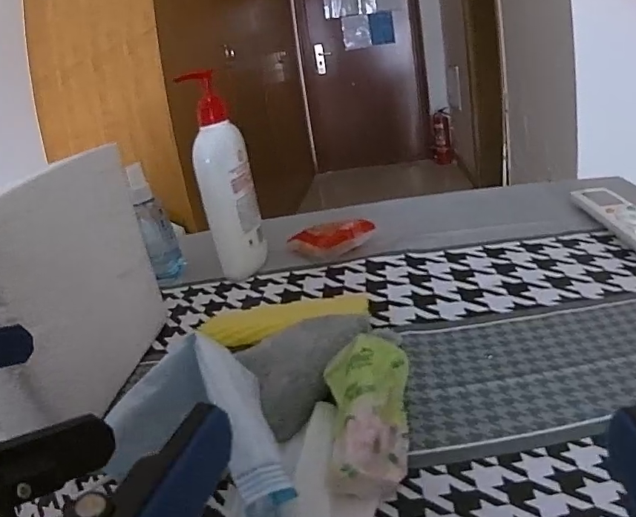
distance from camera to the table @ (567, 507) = 15 cm
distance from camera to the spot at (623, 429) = 8 cm
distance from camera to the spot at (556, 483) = 16 cm
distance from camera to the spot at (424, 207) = 52 cm
